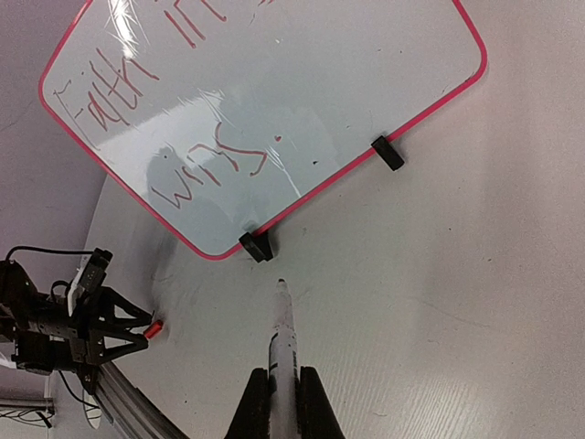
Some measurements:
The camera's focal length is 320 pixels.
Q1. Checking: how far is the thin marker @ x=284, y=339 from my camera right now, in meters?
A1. approx. 0.102 m

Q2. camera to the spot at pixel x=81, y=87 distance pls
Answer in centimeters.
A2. approx. 23.2 cm

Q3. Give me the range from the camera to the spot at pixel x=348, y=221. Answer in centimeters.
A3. approx. 28.8 cm

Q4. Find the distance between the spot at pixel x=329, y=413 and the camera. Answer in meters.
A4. approx. 0.065 m

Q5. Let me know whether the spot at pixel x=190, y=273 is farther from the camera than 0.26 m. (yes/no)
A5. yes

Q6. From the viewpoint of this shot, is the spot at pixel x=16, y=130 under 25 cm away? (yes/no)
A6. no

